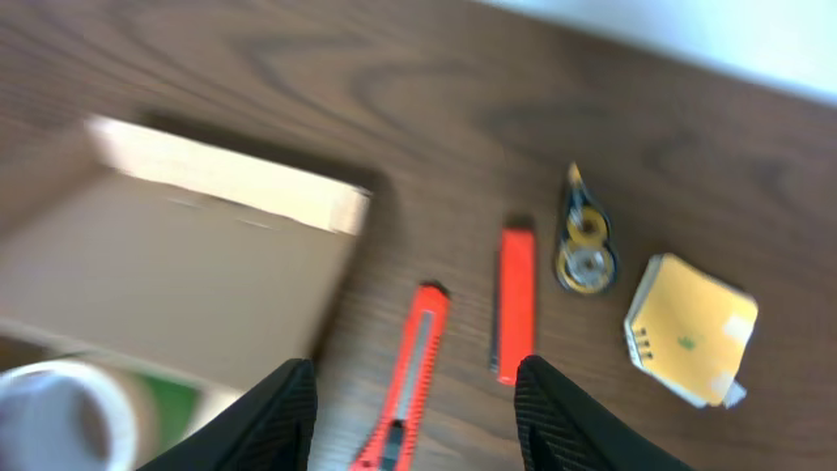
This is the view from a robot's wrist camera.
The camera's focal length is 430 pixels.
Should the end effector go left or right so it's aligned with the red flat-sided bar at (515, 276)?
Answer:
Right.
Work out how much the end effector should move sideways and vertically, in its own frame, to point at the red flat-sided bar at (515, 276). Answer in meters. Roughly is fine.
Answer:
0.07m right / 0.08m down.
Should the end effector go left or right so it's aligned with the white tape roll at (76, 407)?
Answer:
Left.
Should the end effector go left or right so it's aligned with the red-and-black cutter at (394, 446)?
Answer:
Left.
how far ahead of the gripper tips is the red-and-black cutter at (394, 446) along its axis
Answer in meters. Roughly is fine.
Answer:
~0.13m.
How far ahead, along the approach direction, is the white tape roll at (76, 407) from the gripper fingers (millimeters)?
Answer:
~142mm.
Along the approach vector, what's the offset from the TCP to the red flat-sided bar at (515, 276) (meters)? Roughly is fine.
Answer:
~0.19m.
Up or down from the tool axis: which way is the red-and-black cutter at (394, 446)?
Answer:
Down.
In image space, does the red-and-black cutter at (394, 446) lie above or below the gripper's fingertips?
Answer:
Below.
